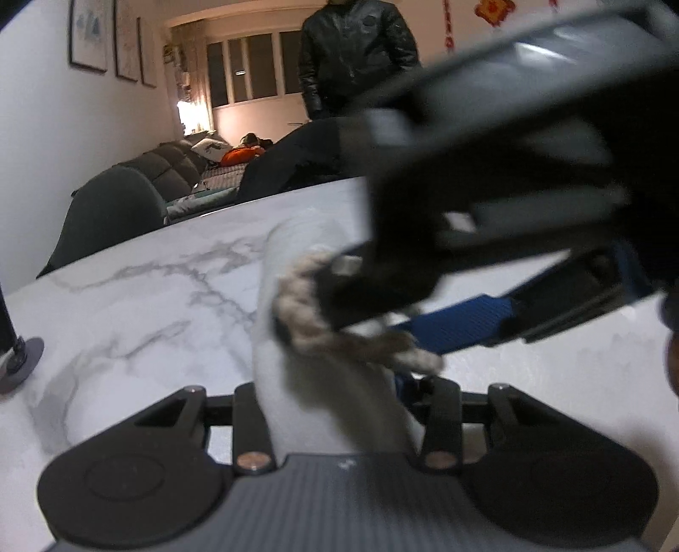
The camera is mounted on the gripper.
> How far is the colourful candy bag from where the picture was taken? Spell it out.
can't see any colourful candy bag
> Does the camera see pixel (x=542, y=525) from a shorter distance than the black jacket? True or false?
true
